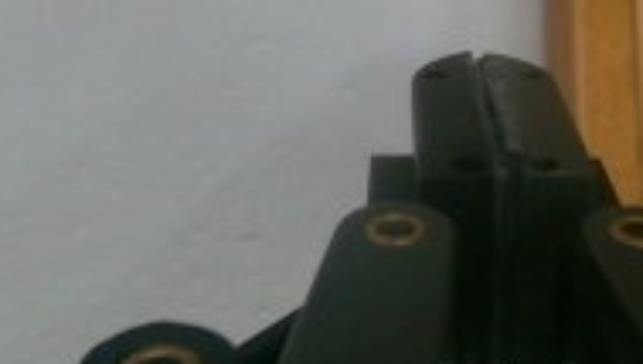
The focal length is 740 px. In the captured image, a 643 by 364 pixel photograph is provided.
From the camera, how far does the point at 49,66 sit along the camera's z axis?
128 mm

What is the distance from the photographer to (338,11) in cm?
13.0

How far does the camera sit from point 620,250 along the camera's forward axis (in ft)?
0.225

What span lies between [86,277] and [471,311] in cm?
6.0

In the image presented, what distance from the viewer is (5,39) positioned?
13.0 centimetres

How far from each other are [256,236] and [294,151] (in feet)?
0.049

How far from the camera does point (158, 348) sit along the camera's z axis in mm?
65

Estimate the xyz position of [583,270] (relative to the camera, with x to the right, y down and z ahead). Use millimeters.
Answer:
(26, 9, 71)

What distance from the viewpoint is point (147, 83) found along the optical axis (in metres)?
0.126

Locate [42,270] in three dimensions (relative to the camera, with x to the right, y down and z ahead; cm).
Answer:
(-4.0, 1.3, 11.5)

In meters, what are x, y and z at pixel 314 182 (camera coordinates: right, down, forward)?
(-0.001, 0.000, 0.118)

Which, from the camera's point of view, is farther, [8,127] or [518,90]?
[8,127]

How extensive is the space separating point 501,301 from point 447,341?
0.069 feet

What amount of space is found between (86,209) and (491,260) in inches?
2.61

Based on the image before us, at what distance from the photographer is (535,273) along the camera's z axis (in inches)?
3.10

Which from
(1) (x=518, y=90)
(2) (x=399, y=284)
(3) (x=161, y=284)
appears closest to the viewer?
(2) (x=399, y=284)

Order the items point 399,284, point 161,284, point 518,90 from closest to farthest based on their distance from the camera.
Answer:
point 399,284, point 518,90, point 161,284

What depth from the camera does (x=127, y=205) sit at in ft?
0.388

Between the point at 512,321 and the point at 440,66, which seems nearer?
the point at 512,321

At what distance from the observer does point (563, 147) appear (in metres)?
0.080

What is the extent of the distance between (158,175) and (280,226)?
21 mm

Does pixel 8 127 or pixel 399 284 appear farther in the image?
pixel 8 127
